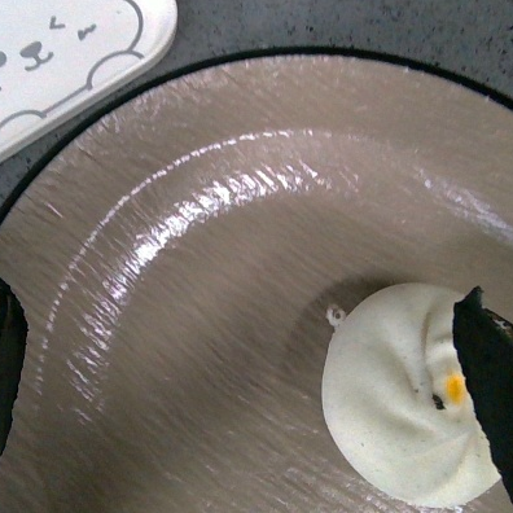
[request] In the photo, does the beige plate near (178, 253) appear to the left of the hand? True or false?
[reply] true
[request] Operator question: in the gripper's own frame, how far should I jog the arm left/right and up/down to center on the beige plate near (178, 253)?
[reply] 1.2 cm left; 3.7 cm down
